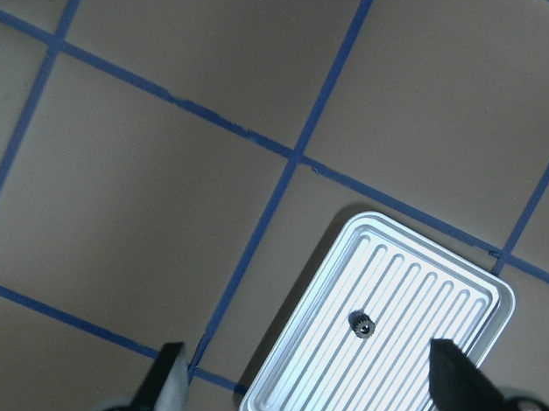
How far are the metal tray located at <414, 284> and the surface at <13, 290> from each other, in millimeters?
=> 396
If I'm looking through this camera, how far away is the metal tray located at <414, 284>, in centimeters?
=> 41.1
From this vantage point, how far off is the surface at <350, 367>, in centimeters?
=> 41.9
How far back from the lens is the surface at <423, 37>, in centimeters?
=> 38.0
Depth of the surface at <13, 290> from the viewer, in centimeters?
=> 39.5
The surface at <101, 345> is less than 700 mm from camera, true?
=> yes
